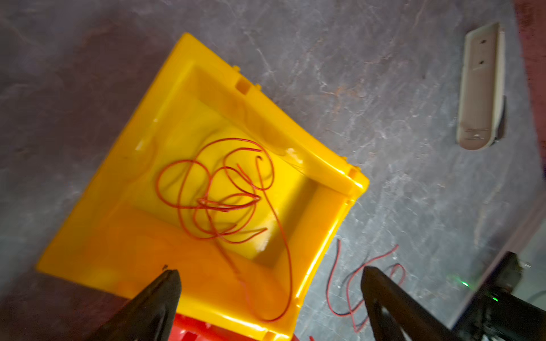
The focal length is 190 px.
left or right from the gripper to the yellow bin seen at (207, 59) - Left
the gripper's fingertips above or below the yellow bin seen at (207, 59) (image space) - Below
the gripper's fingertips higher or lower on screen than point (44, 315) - Higher
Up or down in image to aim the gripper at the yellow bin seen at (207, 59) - Up
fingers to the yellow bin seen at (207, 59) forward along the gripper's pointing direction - 5 centimeters
